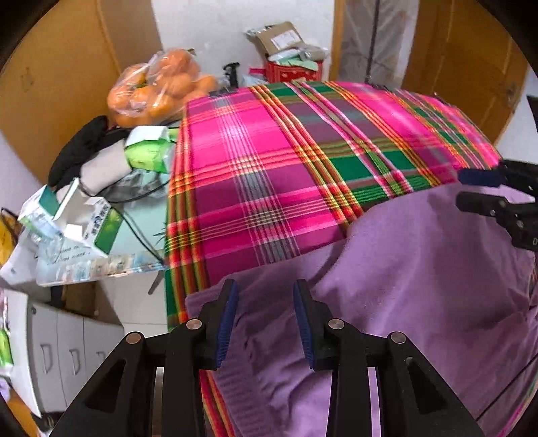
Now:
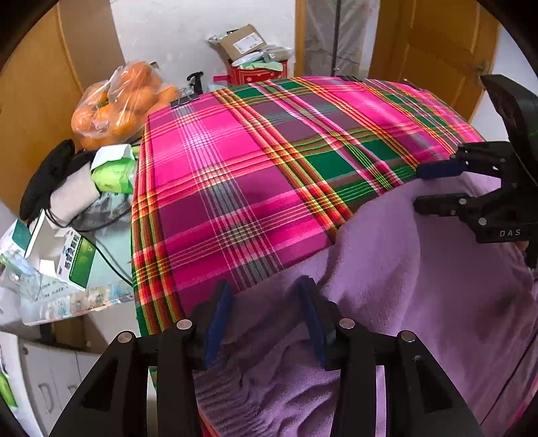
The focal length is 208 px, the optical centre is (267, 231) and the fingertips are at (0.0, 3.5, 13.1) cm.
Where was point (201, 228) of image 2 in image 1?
[232, 209]
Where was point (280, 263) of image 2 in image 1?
[297, 247]
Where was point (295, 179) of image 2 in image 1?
[318, 176]
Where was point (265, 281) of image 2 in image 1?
[280, 263]
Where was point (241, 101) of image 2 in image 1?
[276, 99]
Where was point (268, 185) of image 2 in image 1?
[294, 179]
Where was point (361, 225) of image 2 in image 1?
[368, 224]
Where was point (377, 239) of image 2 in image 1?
[382, 236]
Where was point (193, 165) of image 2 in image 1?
[229, 154]
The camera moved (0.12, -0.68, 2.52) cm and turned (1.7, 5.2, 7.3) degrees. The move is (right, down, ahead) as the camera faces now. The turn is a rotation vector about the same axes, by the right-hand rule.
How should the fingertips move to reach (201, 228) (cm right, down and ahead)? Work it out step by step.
Match in image 1: (232, 209)
Lens distortion: small
Corrected for the turn = (232, 209) rotated by (-1.7, -5.2, -7.3) degrees = (210, 221)
Shift in x = 210 - 201 = 9 px, too small to triangulate
Estimated depth: about 15.2 cm
Right of the camera: about -5.1 cm
Down from the camera: about -0.2 cm
From the fingertips = (right, down, depth) - fingertips = (-5.1, -0.2, 15.2) - (0.0, 3.5, 13.1) = (-5.1, -3.7, 2.1) cm
Is that point where the fingertips would close? no
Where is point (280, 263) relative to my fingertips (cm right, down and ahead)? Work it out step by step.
Match in image 1: (297, 247)
Lens distortion: small
Corrected for the turn = (297, 247) rotated by (-1.7, -5.2, -7.3) degrees = (280, 250)
Shift in y = 250 - 263 = -13 px
Pixels from centre = 250 - 231 = 19 px
Depth = (focal length * move down - pixels from centre * move ahead) / shift = (208 * (-0.68) - 19 * 2.52) / (-13) = (-141.44 - 47.88) / (-13) = -189.32 / (-13) = 14.6 cm
Right of the camera = (x - centre x) * depth / focal length = (280 - 267) * 14.6 / 208 = 0.9 cm
Down from the camera = (y - centre y) * depth / focal length = (263 - 231) * 14.6 / 208 = 2.2 cm
From the fingertips = (right, down, depth) - fingertips = (0.9, 2.2, 14.6) - (0.0, 3.5, 13.1) = (0.9, -1.3, 1.5) cm
Is that point where the fingertips would close? no
